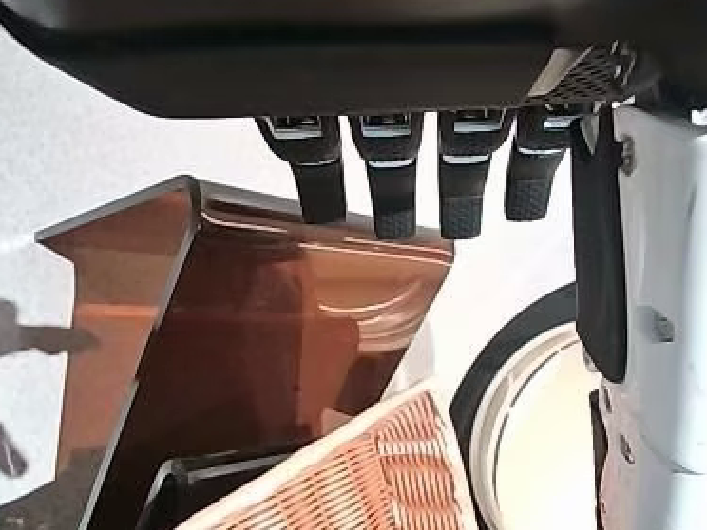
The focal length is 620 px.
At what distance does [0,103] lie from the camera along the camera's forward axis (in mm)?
660

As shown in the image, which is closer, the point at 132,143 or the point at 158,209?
the point at 158,209

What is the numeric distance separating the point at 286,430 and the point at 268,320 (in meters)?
0.145

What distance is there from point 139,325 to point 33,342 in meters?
0.103

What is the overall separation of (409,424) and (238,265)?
0.555 feet

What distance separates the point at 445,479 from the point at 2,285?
1.499 ft

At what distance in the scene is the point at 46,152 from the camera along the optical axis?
26.73 inches

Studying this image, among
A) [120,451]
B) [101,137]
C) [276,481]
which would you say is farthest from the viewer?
[101,137]

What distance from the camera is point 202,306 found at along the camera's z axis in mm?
436

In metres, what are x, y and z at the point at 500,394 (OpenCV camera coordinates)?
(0.140, 0.122, 0.562)

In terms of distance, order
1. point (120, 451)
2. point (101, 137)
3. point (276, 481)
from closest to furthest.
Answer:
point (276, 481), point (120, 451), point (101, 137)

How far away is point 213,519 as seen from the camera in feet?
1.034

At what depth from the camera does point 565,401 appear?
21.35 inches

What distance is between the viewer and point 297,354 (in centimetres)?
52.3

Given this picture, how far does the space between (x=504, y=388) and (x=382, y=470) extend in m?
0.159

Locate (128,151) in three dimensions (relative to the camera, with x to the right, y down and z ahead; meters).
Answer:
(-0.254, -0.131, 0.741)

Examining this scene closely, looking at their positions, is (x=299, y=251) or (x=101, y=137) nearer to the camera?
(x=299, y=251)

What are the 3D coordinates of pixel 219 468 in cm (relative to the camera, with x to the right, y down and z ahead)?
(-8.3, 12.9, 39.8)

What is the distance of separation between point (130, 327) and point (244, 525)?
38.8 cm

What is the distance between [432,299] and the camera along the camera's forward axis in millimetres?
576

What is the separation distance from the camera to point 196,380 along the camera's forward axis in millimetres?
475

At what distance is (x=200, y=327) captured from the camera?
445mm
